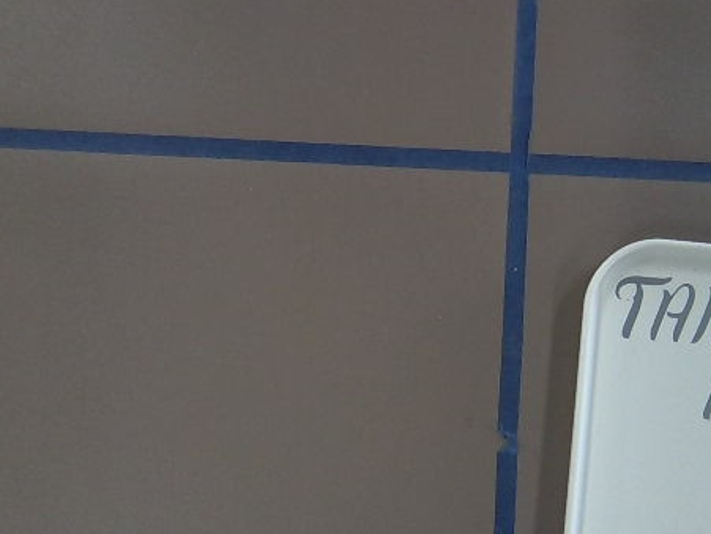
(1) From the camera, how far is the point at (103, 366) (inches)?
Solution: 14.2 in
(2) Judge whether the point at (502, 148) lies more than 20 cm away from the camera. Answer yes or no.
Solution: yes
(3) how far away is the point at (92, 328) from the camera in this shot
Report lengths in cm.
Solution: 36.2 cm
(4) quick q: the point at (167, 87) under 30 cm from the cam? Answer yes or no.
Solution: no
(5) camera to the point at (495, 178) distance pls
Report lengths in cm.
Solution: 35.7 cm
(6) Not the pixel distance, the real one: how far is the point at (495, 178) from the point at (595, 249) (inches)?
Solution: 2.3 in
